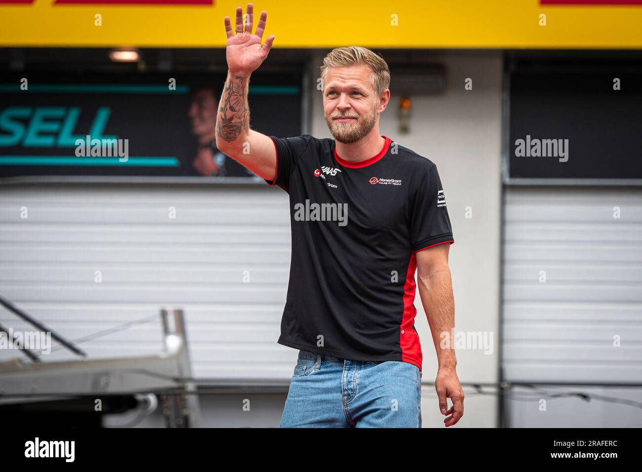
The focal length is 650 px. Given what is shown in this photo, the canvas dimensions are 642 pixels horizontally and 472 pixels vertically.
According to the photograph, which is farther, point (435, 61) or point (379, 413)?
point (435, 61)

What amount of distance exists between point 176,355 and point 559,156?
4173mm

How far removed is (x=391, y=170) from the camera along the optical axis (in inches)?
116

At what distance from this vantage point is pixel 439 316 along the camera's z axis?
9.66ft

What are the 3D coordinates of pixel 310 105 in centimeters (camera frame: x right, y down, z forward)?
(-10, -131, 655)

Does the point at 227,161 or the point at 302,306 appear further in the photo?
the point at 227,161

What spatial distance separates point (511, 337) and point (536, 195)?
146 cm

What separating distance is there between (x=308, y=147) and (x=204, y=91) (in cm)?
388

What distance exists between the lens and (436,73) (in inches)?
249

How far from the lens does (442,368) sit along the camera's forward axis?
2.93 meters

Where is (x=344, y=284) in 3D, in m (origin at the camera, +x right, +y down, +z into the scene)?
(0.10, 0.21, 2.85)

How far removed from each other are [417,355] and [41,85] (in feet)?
18.0

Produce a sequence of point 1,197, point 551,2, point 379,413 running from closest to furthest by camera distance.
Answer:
point 379,413, point 551,2, point 1,197

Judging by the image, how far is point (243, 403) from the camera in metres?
6.62

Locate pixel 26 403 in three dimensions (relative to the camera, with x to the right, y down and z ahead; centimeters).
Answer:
(-247, 141, 545)

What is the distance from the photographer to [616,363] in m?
6.57

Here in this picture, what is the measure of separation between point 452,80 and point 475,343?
2638mm

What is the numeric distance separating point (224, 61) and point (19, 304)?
130 inches

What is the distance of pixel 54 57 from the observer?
6.40 metres

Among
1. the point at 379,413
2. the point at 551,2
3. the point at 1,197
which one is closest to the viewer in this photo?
the point at 379,413

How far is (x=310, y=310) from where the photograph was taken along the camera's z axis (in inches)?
112

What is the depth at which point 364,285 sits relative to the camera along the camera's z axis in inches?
112

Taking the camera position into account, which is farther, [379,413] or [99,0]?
[99,0]
